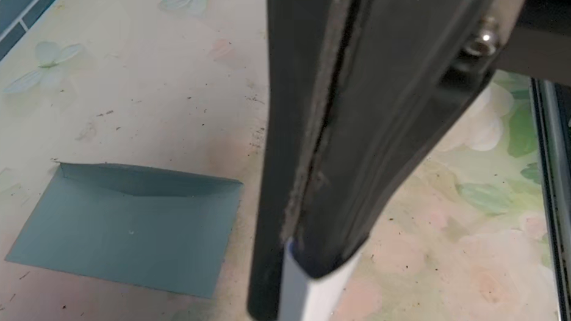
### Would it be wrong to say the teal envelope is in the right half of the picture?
yes

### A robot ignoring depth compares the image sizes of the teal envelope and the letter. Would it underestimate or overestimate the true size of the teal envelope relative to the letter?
underestimate

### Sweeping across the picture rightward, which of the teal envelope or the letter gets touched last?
the letter

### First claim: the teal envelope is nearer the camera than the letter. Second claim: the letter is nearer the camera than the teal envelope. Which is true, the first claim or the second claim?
the second claim

